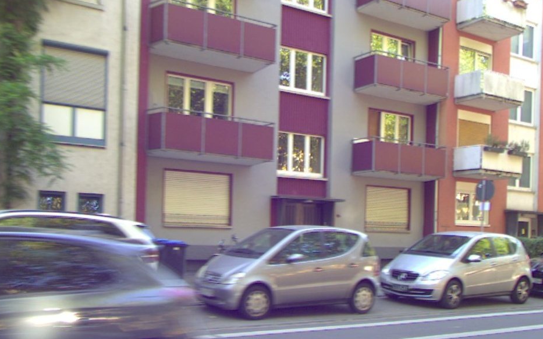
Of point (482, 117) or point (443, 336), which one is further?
point (482, 117)

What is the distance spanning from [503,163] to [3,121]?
18030mm

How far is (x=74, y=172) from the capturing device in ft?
47.8

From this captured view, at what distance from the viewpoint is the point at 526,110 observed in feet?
87.8

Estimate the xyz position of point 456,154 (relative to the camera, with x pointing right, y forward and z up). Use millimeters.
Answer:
(7031, 22670, 483)

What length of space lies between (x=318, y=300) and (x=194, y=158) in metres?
7.18

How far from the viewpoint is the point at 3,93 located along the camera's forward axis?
13088mm

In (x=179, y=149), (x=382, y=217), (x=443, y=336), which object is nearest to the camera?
(x=443, y=336)

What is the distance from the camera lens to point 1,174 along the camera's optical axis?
44.3 ft

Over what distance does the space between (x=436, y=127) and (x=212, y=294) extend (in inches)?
752

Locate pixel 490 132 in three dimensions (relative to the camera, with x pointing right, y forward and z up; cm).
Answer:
(800, 2200, 125)

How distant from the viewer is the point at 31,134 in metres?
13.1

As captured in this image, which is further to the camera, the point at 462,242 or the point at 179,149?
the point at 179,149

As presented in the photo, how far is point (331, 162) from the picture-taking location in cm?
2014

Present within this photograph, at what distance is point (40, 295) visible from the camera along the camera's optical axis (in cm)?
375

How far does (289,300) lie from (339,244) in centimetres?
145

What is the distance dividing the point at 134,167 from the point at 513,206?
647 inches

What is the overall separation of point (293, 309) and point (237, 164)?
27.7ft

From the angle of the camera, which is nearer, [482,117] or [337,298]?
[337,298]

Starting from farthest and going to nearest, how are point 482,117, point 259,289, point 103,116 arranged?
point 482,117 > point 103,116 > point 259,289

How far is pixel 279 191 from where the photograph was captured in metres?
18.5

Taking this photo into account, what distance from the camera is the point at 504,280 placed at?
13601mm

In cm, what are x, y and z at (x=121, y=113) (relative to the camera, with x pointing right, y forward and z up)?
(-406, 1541, 144)
